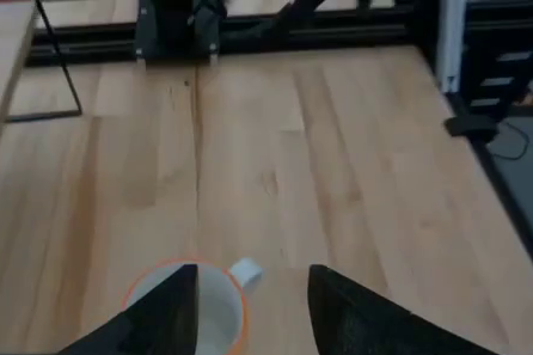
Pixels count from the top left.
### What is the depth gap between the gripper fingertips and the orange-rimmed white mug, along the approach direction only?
147 mm

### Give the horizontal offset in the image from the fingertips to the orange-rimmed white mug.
left: 10 mm

